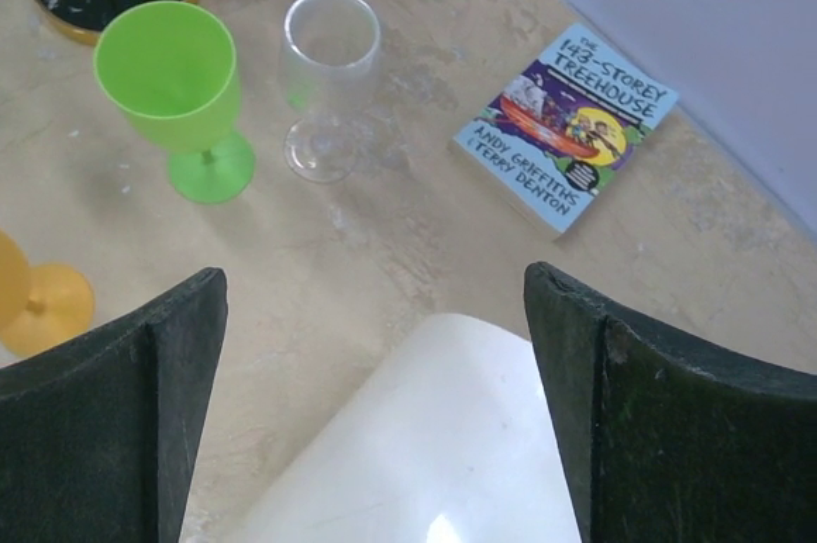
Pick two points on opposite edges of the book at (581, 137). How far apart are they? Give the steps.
Actual size: about 12.8 cm
Opposite edges: (517, 79), (618, 171)
Size in the image = sqrt((618 - 517)^2 + (171 - 79)^2) = 137 px
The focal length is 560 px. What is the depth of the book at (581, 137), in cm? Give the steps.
Depth = focal length * actual size / size in the image = 560 * 12.8 / 137 = 52.3 cm
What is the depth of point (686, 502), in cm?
7.3
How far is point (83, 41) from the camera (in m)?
0.51
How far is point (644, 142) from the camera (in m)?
0.55
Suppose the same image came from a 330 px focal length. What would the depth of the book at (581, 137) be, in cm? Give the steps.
Depth = focal length * actual size / size in the image = 330 * 12.8 / 137 = 30.8 cm
